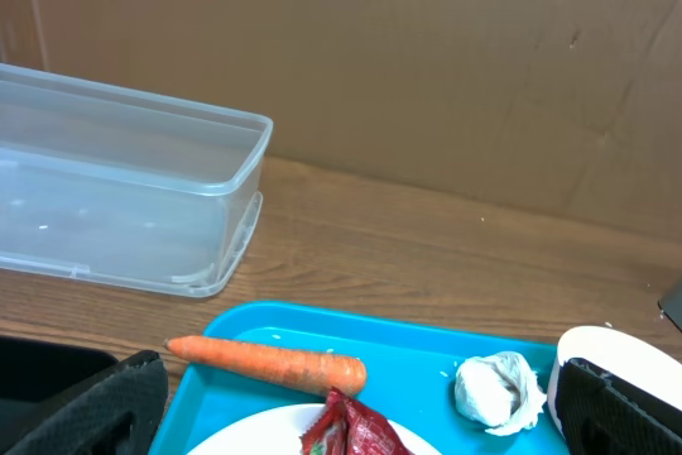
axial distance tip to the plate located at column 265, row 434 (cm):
9
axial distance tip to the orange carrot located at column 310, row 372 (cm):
12
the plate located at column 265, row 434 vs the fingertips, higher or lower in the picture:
lower
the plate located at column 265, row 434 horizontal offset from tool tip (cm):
left 5
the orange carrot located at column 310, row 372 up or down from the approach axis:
down
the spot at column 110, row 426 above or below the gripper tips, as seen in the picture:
below
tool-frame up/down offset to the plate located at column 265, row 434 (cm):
down 14
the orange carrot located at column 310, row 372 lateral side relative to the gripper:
left
